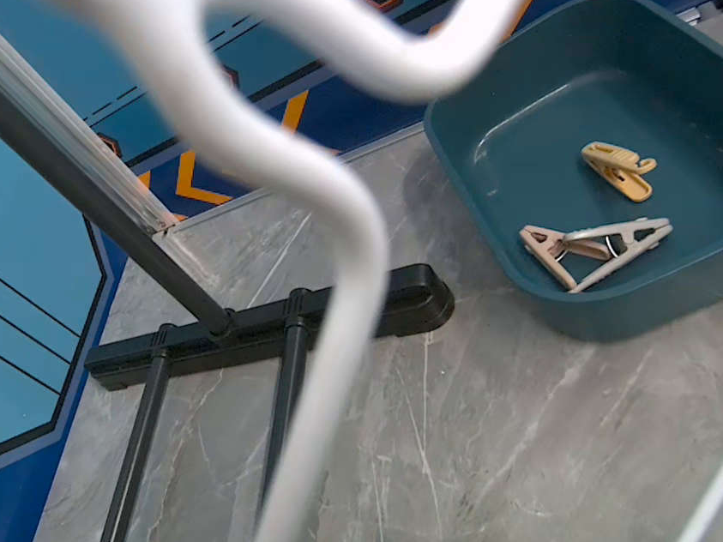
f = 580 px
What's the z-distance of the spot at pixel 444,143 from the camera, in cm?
48.4 centimeters
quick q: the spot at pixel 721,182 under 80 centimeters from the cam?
yes
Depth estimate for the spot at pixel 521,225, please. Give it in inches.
18.5 inches
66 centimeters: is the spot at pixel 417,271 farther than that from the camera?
no
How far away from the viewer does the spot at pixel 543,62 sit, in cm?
51.2 centimeters
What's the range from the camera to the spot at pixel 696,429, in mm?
350 millimeters
